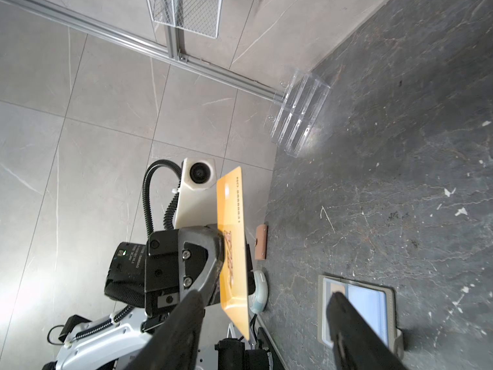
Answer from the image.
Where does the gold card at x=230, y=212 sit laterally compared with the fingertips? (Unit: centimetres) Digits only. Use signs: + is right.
-2.4

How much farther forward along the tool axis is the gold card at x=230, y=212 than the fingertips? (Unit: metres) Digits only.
0.050

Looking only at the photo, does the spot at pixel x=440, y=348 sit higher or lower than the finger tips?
lower

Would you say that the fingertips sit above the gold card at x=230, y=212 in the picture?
no

